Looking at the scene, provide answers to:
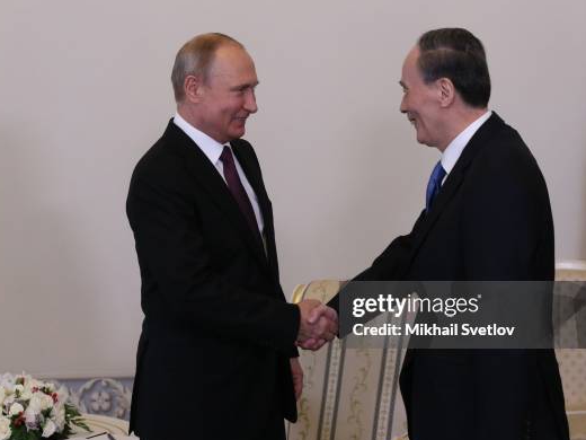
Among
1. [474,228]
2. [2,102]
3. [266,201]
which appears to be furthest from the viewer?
[2,102]

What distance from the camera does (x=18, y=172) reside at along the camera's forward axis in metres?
4.35

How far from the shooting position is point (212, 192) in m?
2.66

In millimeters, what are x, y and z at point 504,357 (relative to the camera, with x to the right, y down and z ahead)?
(488, 316, 2220)

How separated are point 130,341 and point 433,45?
8.10ft

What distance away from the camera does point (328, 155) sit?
4522 mm

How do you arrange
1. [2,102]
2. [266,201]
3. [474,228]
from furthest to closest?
1. [2,102]
2. [266,201]
3. [474,228]

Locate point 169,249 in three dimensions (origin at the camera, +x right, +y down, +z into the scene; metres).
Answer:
(-0.33, 0.08, 2.56)

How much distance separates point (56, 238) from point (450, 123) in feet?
7.91

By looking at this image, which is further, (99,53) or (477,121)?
(99,53)

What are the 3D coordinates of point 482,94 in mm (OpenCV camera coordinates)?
(493, -326, 2506)

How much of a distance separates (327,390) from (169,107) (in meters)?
1.63

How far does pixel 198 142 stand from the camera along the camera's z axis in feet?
9.15

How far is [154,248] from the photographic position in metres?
2.59

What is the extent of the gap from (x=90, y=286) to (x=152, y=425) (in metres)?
1.91

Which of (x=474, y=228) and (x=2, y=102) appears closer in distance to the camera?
(x=474, y=228)

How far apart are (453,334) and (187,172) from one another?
0.85 meters

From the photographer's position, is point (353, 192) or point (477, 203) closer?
point (477, 203)

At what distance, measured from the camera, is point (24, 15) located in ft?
14.3

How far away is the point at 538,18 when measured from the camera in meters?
4.63

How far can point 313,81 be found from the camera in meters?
4.52

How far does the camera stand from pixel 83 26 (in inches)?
172

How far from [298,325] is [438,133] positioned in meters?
0.67
